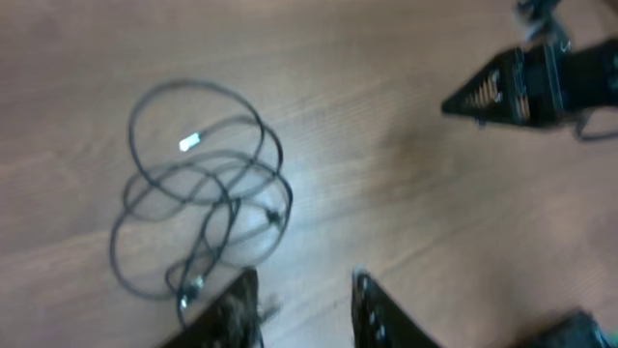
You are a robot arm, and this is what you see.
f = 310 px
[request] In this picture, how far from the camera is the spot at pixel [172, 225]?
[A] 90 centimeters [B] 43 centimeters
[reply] B
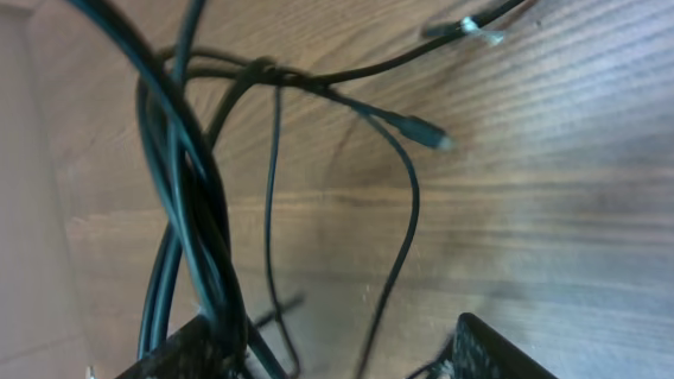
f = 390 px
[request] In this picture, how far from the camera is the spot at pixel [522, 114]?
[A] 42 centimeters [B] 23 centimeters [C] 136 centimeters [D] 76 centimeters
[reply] B
